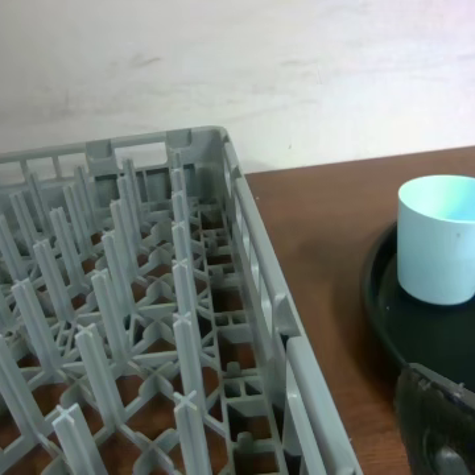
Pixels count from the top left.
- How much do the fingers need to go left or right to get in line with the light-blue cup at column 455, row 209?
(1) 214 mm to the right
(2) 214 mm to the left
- (1) 214 mm to the right
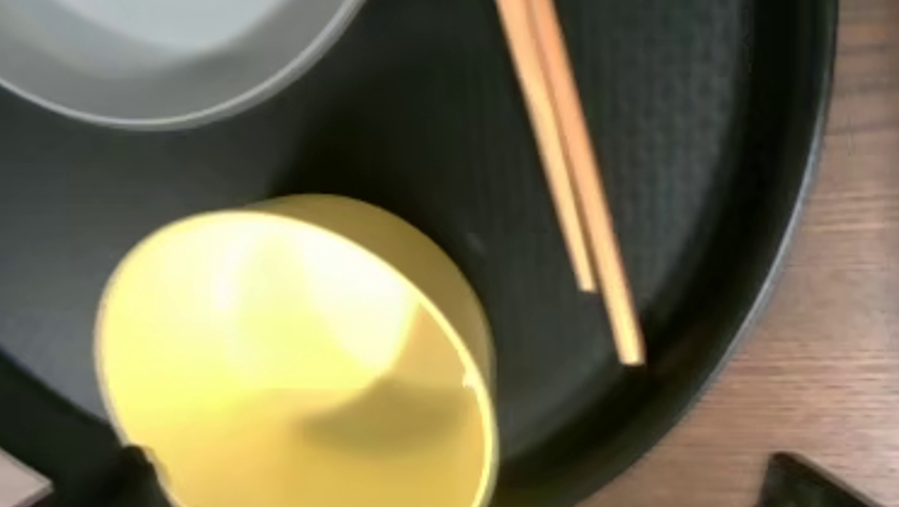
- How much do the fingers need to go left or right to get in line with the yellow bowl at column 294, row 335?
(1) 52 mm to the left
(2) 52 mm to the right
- (1) 52 mm to the left
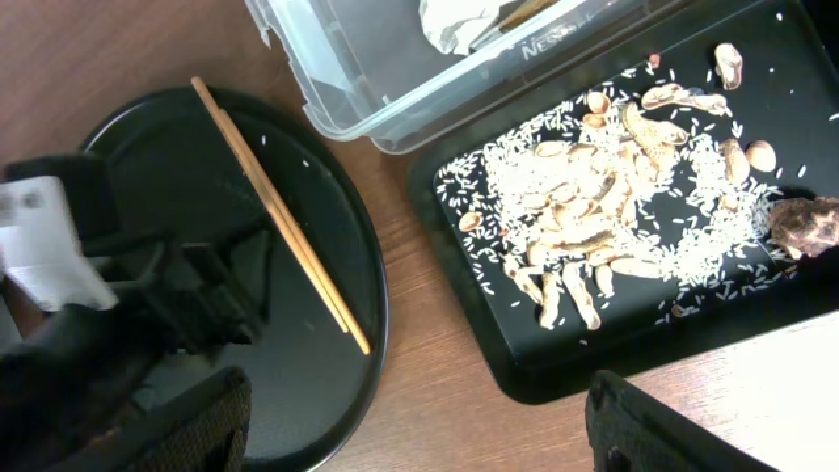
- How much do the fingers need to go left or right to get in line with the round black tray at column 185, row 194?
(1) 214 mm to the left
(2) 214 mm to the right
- (1) 214 mm to the left
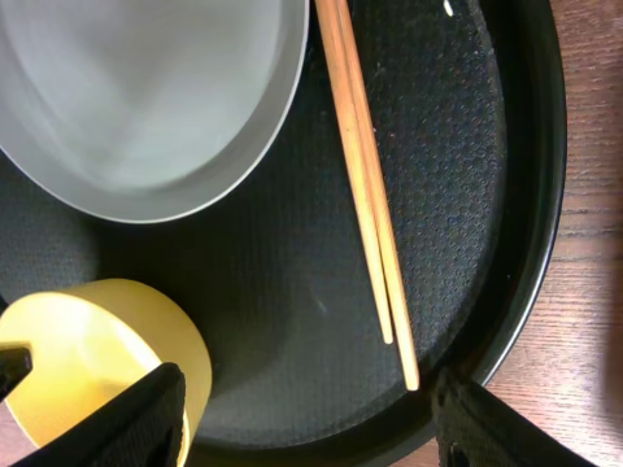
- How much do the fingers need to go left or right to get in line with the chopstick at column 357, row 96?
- 20 mm to the right
